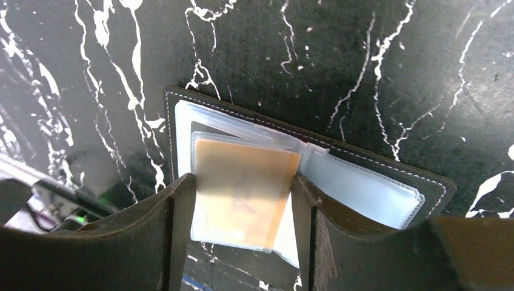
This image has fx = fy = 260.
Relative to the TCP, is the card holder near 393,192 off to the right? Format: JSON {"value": true}
